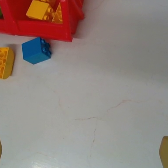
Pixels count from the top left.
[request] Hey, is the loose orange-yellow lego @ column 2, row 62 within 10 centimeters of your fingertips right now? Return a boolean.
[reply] false
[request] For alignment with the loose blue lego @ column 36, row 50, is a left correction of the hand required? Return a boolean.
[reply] true
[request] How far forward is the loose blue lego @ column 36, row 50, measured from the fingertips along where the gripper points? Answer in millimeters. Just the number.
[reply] 220
